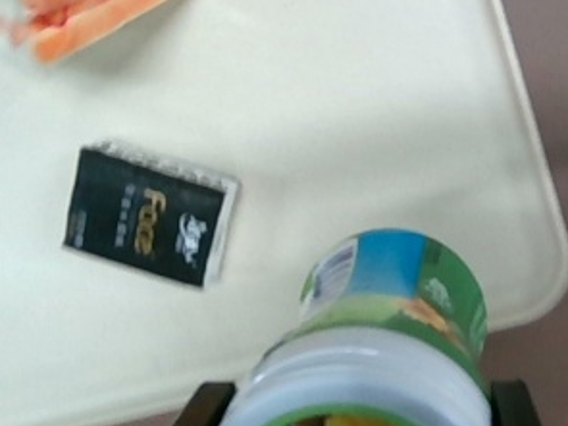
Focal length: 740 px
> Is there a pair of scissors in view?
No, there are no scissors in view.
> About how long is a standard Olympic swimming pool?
50 metres
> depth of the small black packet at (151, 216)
370 mm.
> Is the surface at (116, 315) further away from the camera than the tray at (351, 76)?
Yes.
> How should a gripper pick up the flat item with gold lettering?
Gently, by its opposite edges, without crushing it
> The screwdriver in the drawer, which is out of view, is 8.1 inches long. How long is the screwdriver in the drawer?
The screwdriver in the drawer is 8.1 inches long.
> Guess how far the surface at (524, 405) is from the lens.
129 mm.
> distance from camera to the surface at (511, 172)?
346 mm.
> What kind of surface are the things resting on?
A pale, off-white tray
